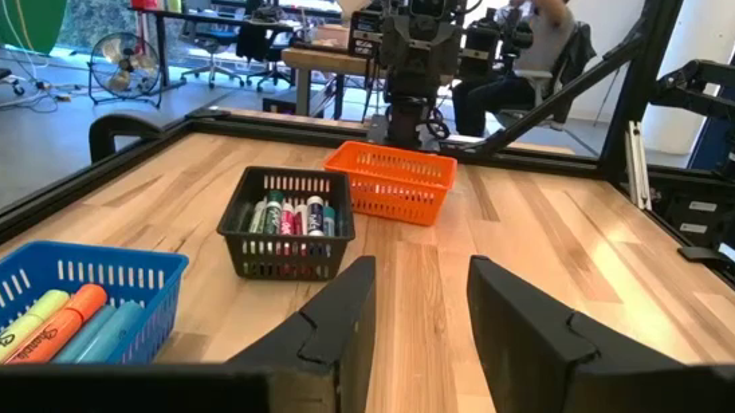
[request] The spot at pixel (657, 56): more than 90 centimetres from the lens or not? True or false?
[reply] False.
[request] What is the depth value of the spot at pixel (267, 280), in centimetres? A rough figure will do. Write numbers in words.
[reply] Thirty-nine centimetres.
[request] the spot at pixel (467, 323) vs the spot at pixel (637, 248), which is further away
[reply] The spot at pixel (637, 248).
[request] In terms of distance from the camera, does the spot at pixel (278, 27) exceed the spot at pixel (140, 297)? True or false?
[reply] True.
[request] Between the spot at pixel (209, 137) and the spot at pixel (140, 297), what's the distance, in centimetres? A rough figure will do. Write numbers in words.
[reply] Forty-eight centimetres.
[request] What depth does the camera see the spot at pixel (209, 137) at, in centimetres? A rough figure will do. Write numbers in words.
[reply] Seventy-four centimetres.
